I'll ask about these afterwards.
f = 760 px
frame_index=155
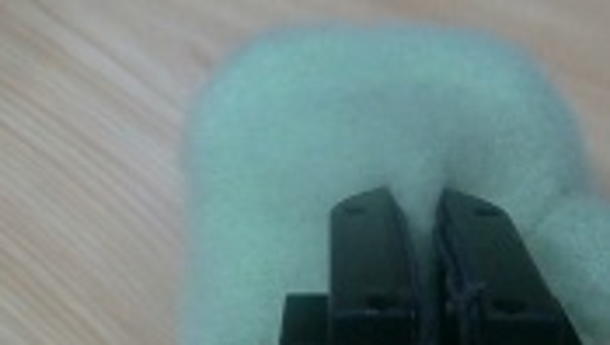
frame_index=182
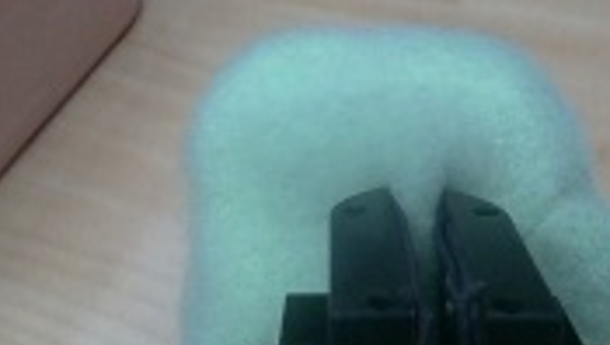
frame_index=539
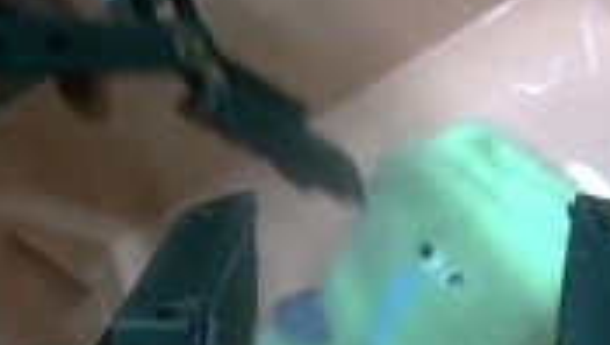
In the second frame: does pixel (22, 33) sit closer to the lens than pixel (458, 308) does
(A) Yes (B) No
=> B
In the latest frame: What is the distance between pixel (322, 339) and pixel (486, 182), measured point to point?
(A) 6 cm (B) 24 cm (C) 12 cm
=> A
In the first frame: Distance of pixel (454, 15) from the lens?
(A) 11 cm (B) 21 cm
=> B
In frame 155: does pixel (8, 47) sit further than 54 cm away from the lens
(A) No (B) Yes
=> A
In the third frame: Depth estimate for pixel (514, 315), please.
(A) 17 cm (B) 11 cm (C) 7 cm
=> A
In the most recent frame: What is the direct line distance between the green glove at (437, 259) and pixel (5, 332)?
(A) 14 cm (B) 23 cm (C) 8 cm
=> A
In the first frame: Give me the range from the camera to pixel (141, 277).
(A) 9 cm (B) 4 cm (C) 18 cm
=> C
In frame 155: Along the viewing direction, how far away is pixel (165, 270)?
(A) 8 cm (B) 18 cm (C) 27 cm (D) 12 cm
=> B
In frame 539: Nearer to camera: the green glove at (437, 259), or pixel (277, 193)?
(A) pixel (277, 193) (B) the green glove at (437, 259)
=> B
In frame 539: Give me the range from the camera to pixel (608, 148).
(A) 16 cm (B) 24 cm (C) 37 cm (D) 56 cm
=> B
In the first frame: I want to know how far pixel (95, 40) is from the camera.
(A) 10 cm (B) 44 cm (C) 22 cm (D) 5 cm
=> C
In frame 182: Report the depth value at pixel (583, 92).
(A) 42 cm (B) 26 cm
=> B
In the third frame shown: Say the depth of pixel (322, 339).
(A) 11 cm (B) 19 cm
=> B
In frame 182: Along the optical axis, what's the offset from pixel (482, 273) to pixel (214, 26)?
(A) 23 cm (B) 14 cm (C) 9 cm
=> A
